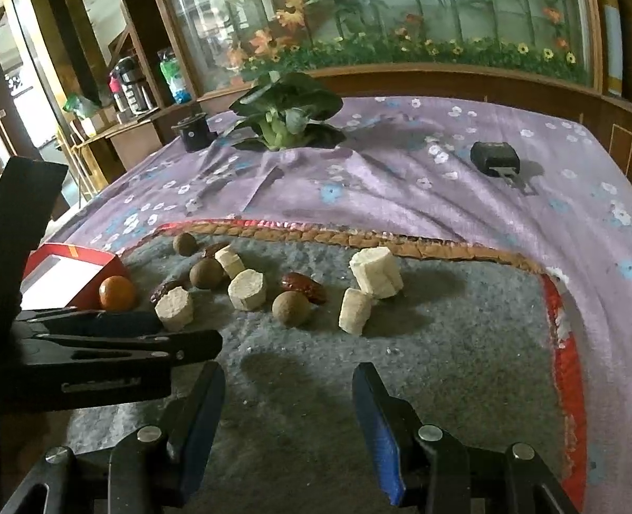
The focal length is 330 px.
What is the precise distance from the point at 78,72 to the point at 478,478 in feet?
8.352

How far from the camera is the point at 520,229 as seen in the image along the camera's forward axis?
0.238 metres

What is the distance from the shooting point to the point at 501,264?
19.8 cm

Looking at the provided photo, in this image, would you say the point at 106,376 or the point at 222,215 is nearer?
the point at 106,376

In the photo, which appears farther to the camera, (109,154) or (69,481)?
(109,154)

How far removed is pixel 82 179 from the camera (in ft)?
6.055

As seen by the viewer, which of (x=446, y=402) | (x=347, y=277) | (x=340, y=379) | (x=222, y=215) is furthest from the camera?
(x=222, y=215)

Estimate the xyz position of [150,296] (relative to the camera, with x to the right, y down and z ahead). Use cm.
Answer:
(-13.9, 3.1, 24.8)

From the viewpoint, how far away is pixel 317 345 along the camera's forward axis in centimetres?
19.0

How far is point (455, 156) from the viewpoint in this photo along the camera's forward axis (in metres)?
0.353

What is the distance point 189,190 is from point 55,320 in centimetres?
31.0

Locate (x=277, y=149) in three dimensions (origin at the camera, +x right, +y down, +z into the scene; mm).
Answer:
(-51, -152, 441)

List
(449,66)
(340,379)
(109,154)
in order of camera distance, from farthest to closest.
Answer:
(109,154), (449,66), (340,379)

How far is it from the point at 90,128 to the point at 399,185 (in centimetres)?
210.7

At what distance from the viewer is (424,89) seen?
3.594 ft

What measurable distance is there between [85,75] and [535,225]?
8.218 ft

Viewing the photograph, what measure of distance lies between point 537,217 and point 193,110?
1587 mm

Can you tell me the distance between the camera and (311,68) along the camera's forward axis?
1.207 meters

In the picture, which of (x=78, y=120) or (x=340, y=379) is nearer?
(x=340, y=379)

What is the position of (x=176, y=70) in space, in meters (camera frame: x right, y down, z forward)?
(-0.650, -0.939, 1.303)

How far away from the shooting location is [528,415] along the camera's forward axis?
0.415 feet

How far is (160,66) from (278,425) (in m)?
1.712

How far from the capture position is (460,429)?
13.3cm
